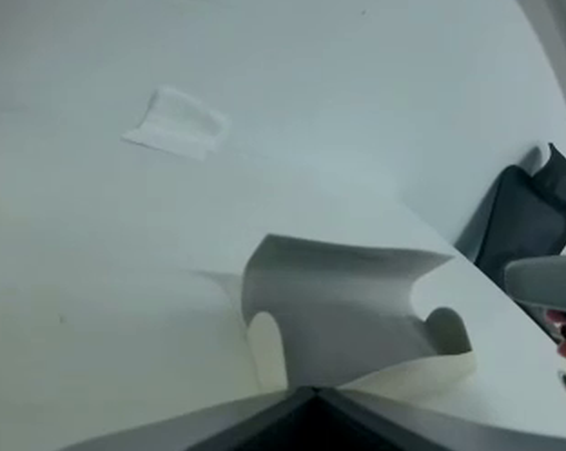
Tell me how far into the scene pixel (x=385, y=2) sits, measured from the camera. Give it in m. Use a full sentence.
Answer:
Looking through the camera, pixel (x=385, y=2) is about 0.367 metres away.
How far is pixel (x=133, y=247) away from pixel (x=472, y=62), in m? Use a full sentence.
Answer:
distance from pixel (x=133, y=247) to pixel (x=472, y=62) is roughly 0.691 metres
What depth would a depth sensor at the camera report for pixel (x=136, y=229), in m? Use a full sentence.
Answer:
As far as I can tell, pixel (x=136, y=229) is 0.196 metres from the camera.
How much is the distance from pixel (x=205, y=270) to pixel (x=385, y=2), in m? Use a full sentence.
Answer:
Measured point to point, pixel (x=205, y=270) and pixel (x=385, y=2) are 0.487 metres apart.
Pixel (x=136, y=229) from pixel (x=454, y=122), distance, in m? Use a full sentence.
Answer:
From pixel (x=136, y=229) to pixel (x=454, y=122) it is 0.662 metres.
